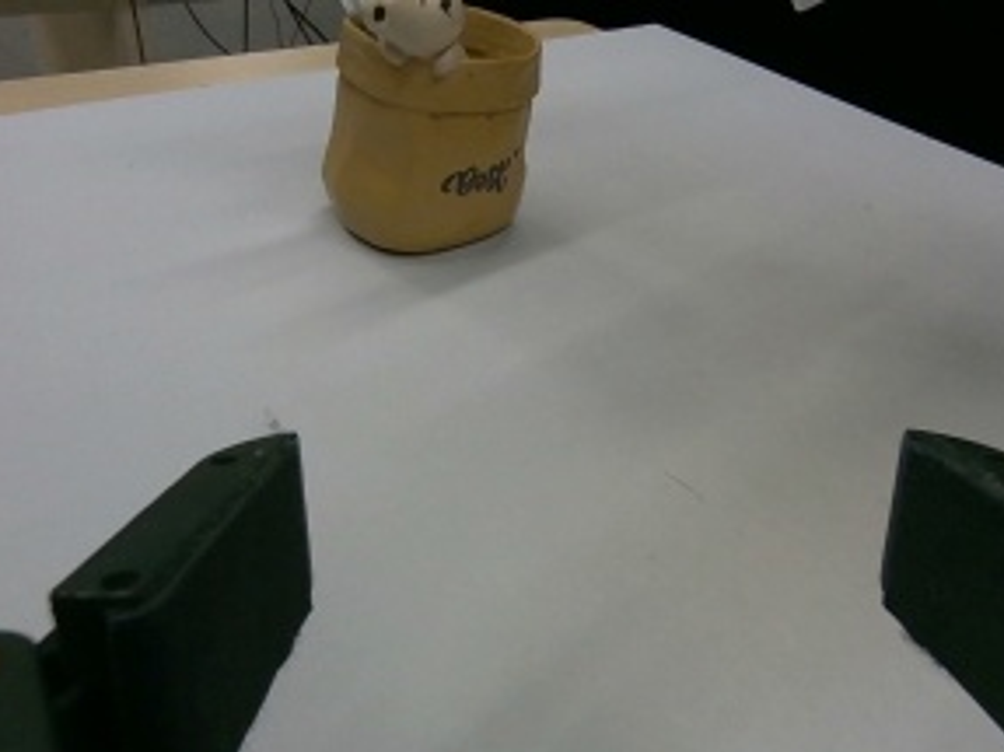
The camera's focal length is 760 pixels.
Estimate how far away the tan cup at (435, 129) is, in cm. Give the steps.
Real span ≈ 7.2 cm
Opposite edges: (336, 117), (524, 141)
Span in the image = sqrt((524 - 336)^2 + (141 - 117)^2) = 190 px
Distance from the camera = focal length * real span / span in the image = 760 * 7.2 / 190 = 28.8 cm
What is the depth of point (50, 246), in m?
0.276
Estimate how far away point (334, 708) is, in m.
0.165
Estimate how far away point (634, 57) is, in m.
0.568
